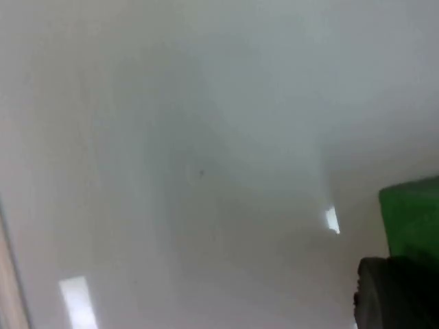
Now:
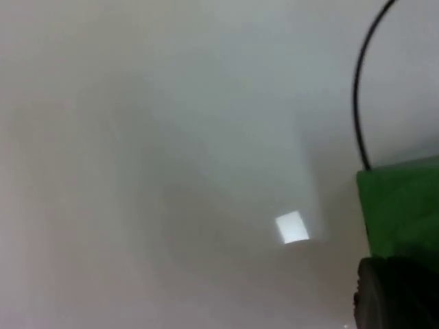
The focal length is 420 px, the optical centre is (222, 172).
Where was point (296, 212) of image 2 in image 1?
out of view
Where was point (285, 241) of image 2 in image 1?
out of view
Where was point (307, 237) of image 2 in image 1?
out of view
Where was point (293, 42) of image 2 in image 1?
out of view
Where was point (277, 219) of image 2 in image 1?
out of view
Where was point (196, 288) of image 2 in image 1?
out of view
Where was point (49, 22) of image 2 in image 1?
out of view
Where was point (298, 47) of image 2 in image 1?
out of view
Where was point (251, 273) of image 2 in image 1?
out of view
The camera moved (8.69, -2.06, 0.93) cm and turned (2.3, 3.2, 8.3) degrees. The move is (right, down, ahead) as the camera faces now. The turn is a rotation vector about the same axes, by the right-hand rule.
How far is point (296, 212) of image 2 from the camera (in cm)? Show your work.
Same point in image 1: out of view, so can't triangulate
Depth by eye ≈ 14.3 cm
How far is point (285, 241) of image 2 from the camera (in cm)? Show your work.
Same point in image 1: out of view, so can't triangulate
Depth by eye ≈ 14.2 cm
